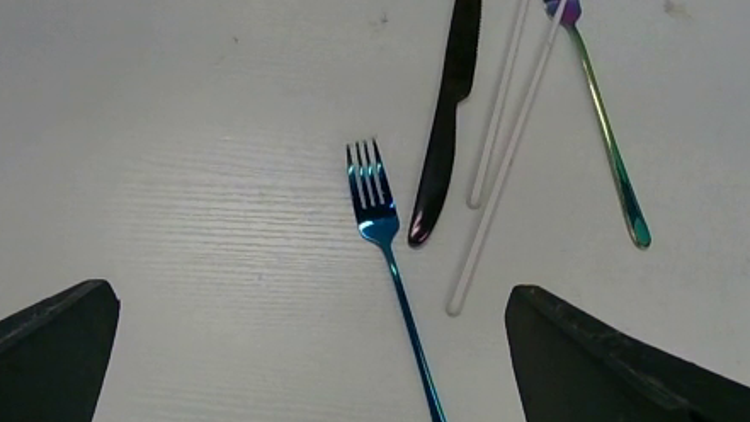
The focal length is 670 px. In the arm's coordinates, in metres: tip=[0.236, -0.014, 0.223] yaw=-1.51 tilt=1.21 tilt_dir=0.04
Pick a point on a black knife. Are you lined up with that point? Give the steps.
Black knife: at (446, 94)
Spot straight below the gripper: (311, 385)
Gap right in the picture ≈ 0.080 m
Gap up in the picture ≈ 0.172 m
Picture right, in the arm's axes = (cos(yaw), sin(yaw)) = (cos(-1.51), sin(-1.51)) = (0.061, -0.998)
Picture up, in the arm's axes = (-sin(yaw), cos(yaw)) = (0.998, 0.061)
Move = gap right * picture right + gap up * picture up = 0.080 * (0.061, -0.998) + 0.172 * (0.998, 0.061) = (0.177, -0.069) m
Target = tip + move = (0.236, -0.014) + (0.177, -0.069) = (0.413, -0.083) m
Length of the move = sqrt(0.177^2 + (-0.069)^2) = 0.190 m
Lined up (within 0.02 m)? 0.190 >= 0.02, so no
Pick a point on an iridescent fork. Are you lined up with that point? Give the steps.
Iridescent fork: at (592, 94)
Spot straight below the gripper: (311, 385)
Gap right in the picture ≈ 0.171 m
Gap up in the picture ≈ 0.175 m
Picture right, in the arm's axes = (cos(yaw), sin(yaw)) = (cos(-1.51), sin(-1.51)) = (0.061, -0.998)
Picture up, in the arm's axes = (-sin(yaw), cos(yaw)) = (0.998, 0.061)
Move = gap right * picture right + gap up * picture up = 0.171 * (0.061, -0.998) + 0.175 * (0.998, 0.061) = (0.185, -0.160) m
Target = tip + move = (0.236, -0.014) + (0.185, -0.160) = (0.421, -0.174) m
Length of the move = sqrt(0.185^2 + (-0.160)^2) = 0.245 m
Lined up (within 0.02 m)? 0.245 >= 0.02, so no
